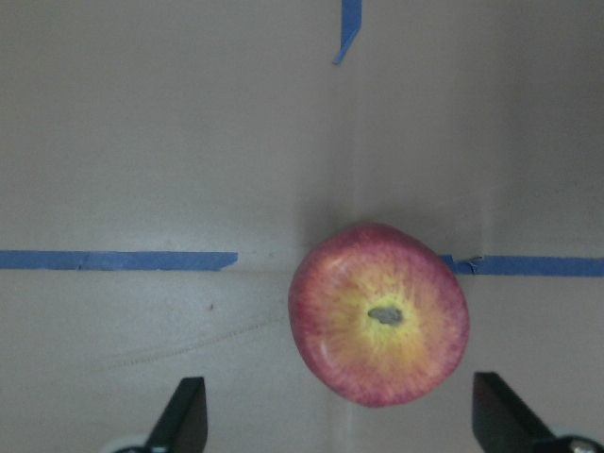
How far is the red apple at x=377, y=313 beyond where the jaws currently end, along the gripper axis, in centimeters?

The red apple at x=377, y=313 is 1.0 cm ahead.

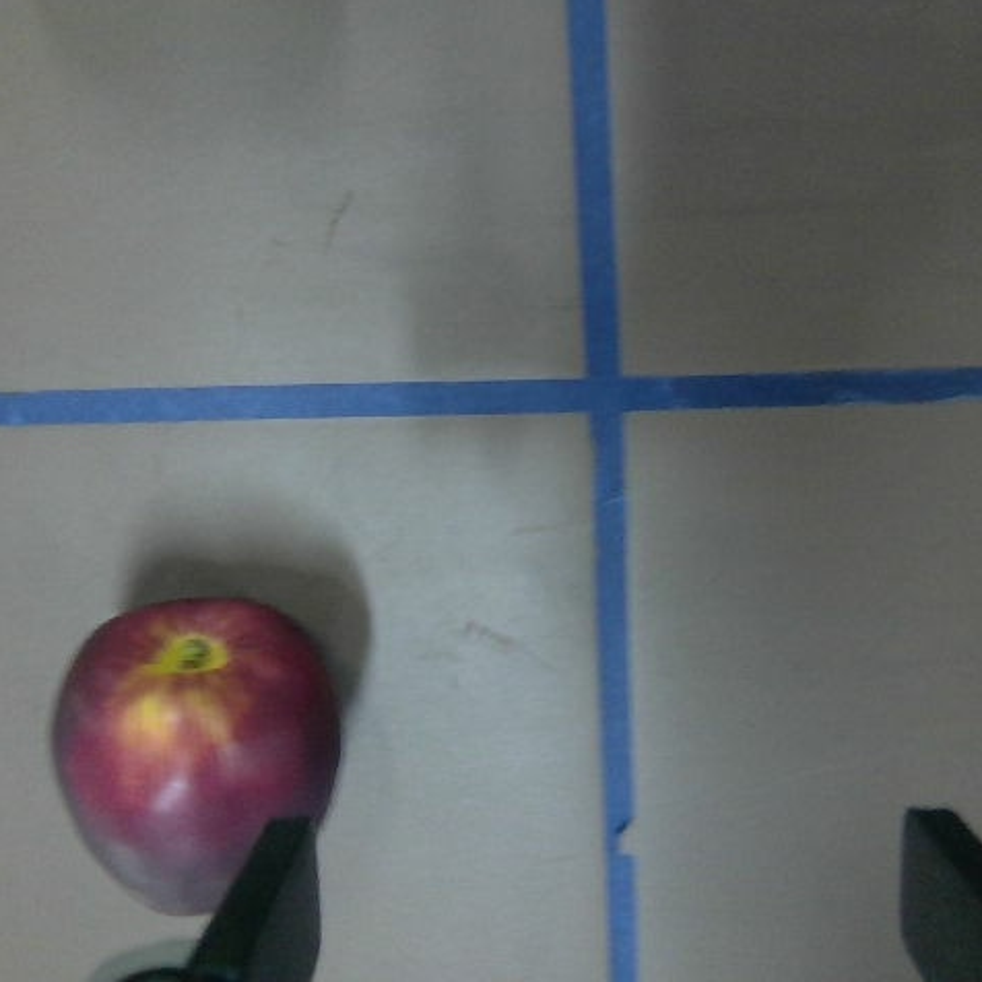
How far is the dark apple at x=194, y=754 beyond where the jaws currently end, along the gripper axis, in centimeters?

The dark apple at x=194, y=754 is 7.7 cm ahead.

